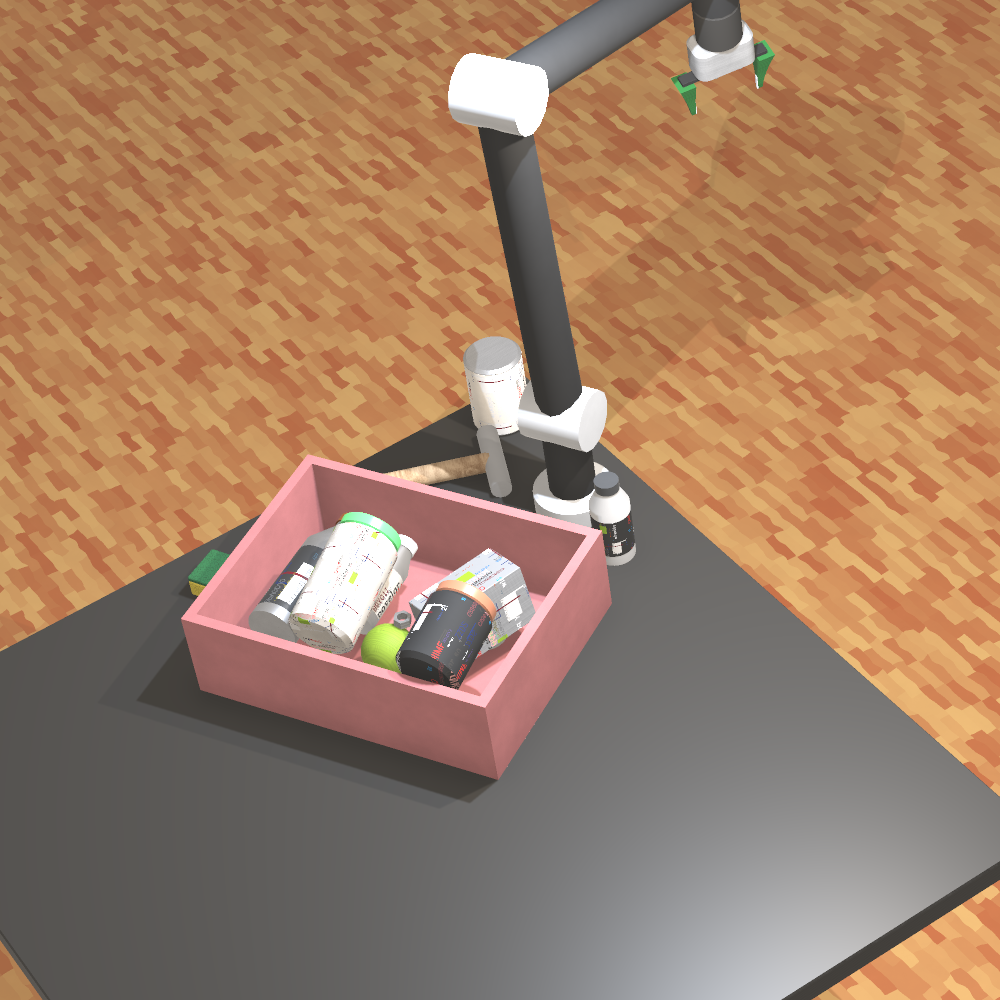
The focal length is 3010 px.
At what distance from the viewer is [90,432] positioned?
5189 millimetres

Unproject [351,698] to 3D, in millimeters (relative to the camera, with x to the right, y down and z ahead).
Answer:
(-169, 227, 3432)

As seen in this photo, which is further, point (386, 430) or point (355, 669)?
point (386, 430)

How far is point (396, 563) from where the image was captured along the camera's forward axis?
356.0 cm

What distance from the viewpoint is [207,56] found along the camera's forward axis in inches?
236.09

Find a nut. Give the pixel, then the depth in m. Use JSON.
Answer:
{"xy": [402, 616], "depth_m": 3.516}

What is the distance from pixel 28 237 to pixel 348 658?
7.959 feet

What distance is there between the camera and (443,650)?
335.0cm

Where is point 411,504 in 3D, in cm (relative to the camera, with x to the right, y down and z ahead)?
(-10.7, 0.5, 361.9)

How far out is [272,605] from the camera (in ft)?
11.448

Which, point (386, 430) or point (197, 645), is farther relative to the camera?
point (386, 430)

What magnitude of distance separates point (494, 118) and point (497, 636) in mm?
631

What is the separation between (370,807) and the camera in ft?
11.144

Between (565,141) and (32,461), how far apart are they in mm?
1208

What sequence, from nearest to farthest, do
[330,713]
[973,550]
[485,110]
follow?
[485,110] < [330,713] < [973,550]

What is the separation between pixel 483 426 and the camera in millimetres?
3811

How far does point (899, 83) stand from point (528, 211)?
2447 millimetres

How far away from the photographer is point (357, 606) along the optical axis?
344.9 centimetres
